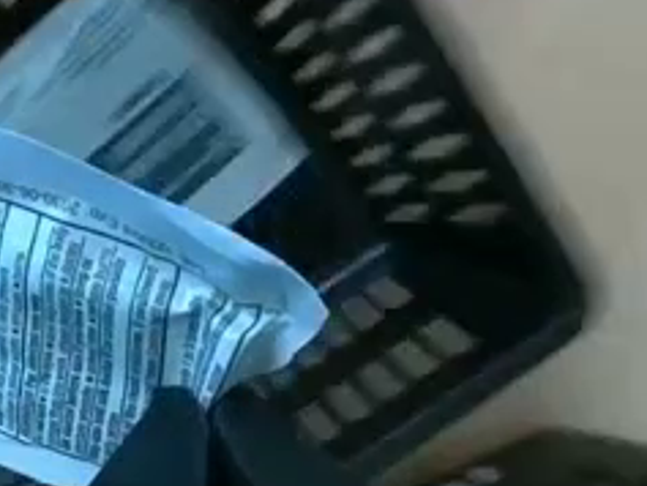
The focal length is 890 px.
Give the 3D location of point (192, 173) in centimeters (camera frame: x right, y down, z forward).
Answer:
(-2.8, -1.5, 18.5)

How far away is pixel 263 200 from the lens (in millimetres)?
192

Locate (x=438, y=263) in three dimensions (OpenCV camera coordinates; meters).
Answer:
(0.021, 0.004, 0.182)

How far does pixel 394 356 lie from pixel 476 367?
18mm

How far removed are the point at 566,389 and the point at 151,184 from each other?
108 mm

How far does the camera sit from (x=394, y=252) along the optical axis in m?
0.20

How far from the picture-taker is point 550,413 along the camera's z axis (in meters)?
0.22

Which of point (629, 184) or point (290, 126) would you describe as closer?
point (290, 126)

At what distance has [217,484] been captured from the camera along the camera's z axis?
8.6 centimetres

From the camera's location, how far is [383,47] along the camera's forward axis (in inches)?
6.09

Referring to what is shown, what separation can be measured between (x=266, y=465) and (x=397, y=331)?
95 mm

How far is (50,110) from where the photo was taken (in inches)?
6.88

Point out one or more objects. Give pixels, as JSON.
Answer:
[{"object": "small white printed packet", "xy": [39, 304]}]

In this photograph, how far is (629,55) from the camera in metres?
0.21

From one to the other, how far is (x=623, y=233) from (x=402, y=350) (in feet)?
0.24

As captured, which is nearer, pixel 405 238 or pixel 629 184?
pixel 405 238

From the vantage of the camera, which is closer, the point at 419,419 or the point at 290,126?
the point at 419,419

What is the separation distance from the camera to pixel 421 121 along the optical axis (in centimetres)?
15.9
